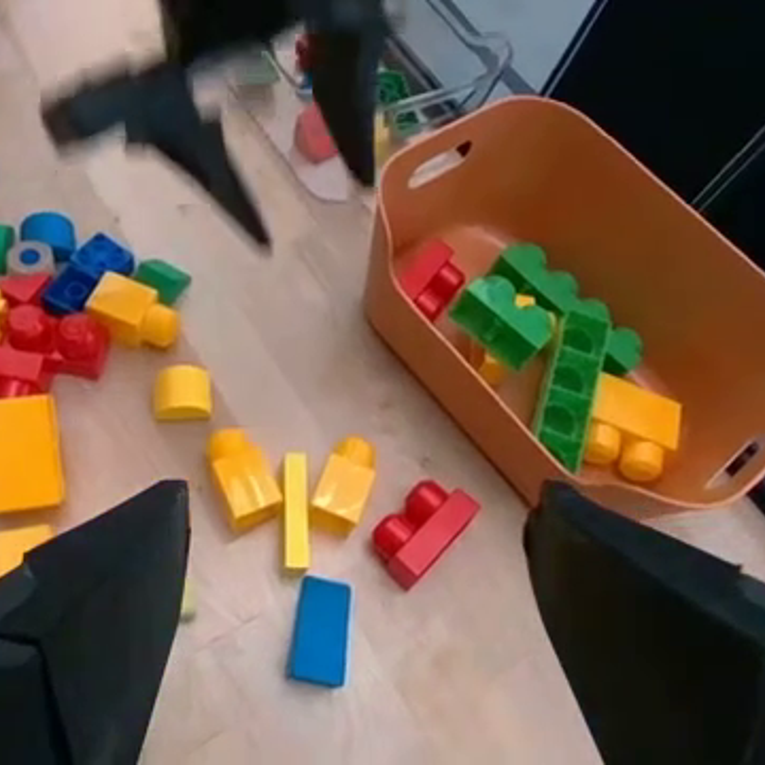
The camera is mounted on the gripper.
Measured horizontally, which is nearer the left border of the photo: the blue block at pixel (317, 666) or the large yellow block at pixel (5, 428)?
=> the large yellow block
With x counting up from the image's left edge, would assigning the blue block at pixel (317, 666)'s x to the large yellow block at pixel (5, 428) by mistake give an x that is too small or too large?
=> too large
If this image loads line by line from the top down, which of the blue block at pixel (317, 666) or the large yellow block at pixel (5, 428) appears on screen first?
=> the large yellow block
